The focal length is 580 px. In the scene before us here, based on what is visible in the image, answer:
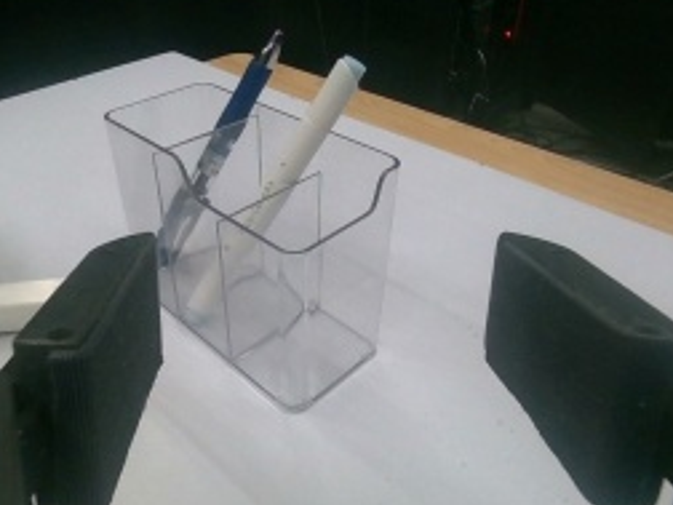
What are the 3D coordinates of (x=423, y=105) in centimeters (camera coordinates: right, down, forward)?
(24.9, -43.1, 173.5)

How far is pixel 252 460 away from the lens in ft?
0.761

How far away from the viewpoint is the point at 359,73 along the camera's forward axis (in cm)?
23.3

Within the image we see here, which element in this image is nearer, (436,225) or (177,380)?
(177,380)

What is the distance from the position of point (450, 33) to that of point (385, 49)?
0.182 meters

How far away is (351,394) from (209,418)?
6.3cm

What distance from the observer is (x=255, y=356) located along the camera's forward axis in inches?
9.88

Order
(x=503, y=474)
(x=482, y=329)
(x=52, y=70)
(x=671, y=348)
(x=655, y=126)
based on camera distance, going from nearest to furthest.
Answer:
(x=671, y=348) < (x=503, y=474) < (x=482, y=329) < (x=52, y=70) < (x=655, y=126)

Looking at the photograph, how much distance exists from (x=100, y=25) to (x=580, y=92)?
1.458 meters

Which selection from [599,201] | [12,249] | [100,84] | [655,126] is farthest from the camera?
[655,126]

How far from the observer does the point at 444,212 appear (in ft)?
1.293

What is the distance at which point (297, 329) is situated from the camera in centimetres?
22.1

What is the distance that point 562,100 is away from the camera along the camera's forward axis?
6.300ft

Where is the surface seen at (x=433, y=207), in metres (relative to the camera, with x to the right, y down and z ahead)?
(0.064, -0.031, 0.400)

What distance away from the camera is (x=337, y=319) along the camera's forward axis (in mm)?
239

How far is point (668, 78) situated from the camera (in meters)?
1.582

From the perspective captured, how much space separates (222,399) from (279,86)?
448mm

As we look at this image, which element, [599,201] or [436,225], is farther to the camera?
[599,201]

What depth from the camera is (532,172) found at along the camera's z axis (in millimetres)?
486

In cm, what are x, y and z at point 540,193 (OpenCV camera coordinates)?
(13.9, -4.1, 41.8)

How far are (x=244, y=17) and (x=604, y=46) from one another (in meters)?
1.050

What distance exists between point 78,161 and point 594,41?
170.0 cm

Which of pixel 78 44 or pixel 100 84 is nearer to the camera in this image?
pixel 100 84
